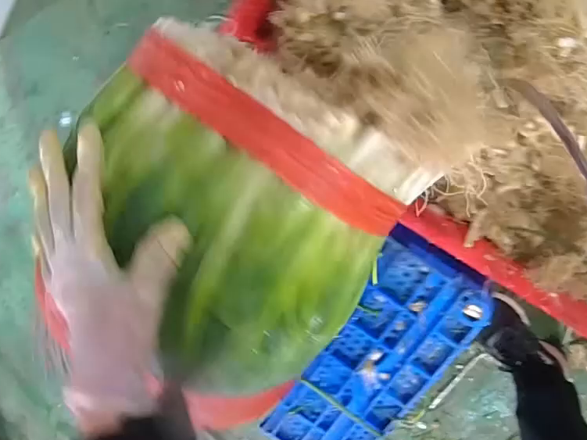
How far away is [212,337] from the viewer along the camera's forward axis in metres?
0.29

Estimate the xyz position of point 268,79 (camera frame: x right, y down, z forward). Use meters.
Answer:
(-0.020, -0.094, 0.318)

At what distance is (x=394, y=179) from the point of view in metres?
0.33

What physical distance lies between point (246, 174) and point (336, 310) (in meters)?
0.14

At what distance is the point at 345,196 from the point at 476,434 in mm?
772

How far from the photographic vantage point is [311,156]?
0.29 m

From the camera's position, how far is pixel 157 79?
308mm

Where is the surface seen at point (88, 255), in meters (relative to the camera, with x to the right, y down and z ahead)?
(-0.130, 0.018, 0.283)

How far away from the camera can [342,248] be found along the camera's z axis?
0.32 m

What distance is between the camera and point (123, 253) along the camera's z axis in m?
0.29

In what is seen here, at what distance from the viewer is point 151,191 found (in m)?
0.29

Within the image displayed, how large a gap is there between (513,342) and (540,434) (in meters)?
0.20

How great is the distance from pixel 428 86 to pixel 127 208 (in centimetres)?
19.9

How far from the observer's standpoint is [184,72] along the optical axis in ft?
0.98

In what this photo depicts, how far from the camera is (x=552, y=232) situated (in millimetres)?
475

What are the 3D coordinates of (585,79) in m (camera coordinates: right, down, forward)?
(0.247, -0.134, 0.356)
